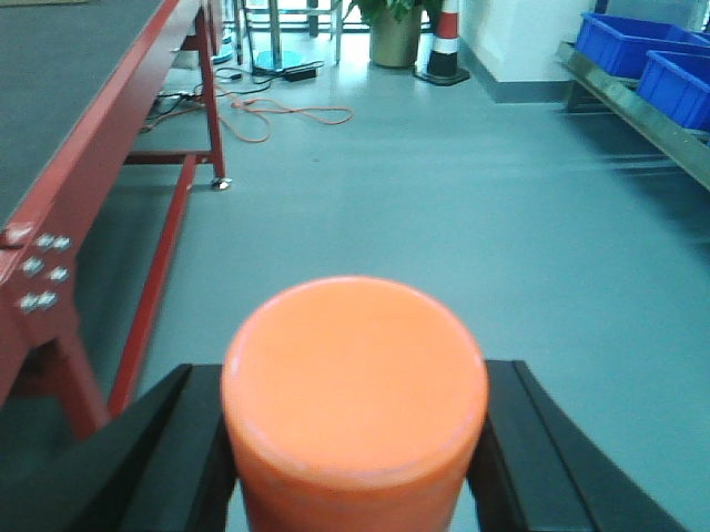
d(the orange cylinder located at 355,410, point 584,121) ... 2.79m
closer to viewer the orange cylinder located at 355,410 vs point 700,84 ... the orange cylinder located at 355,410
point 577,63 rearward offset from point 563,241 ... 0.46m
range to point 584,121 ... 2.57m
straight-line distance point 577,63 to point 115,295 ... 2.01m
